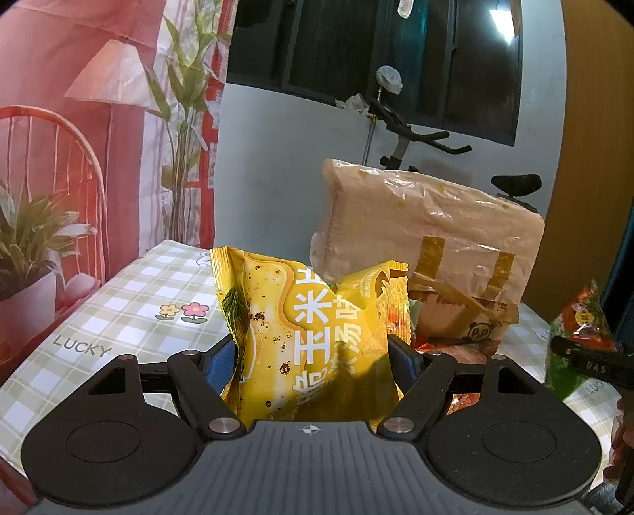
sensor-to-point at <247, 65> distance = 121.4 cm
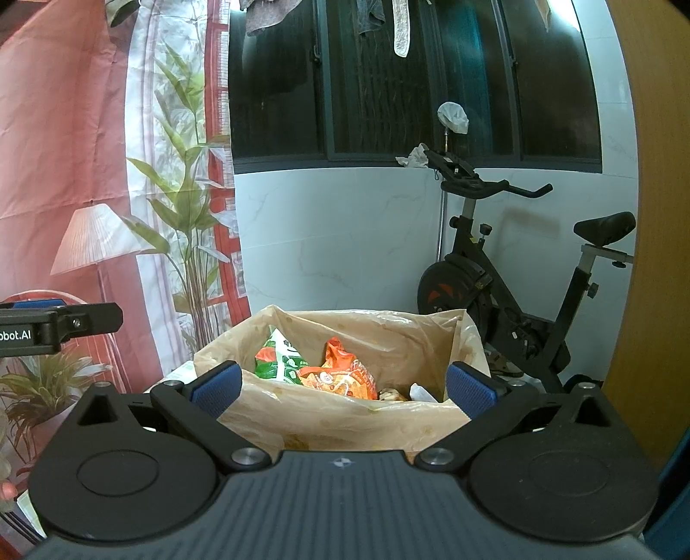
sensor-to-point at <238, 169> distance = 118.9 cm
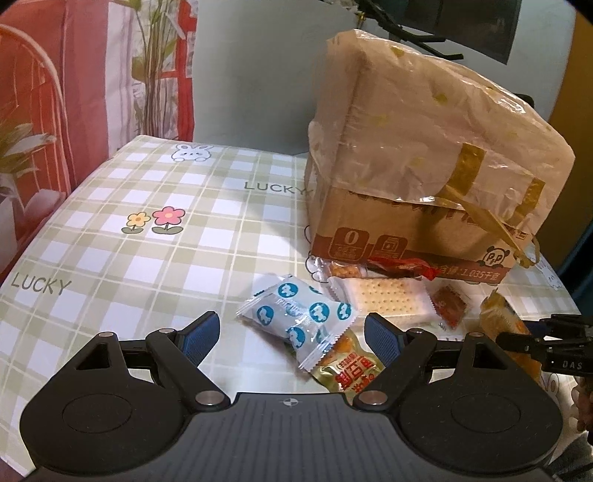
sensor-to-point at <319, 311> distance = 20.6 cm
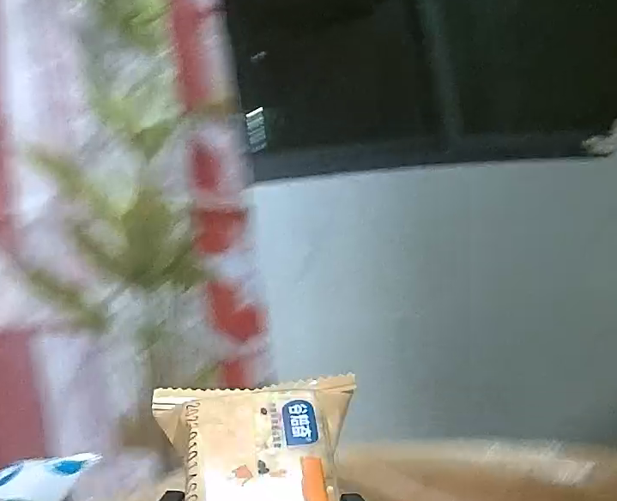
sensor-to-point at <221, 449> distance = 12.3 cm
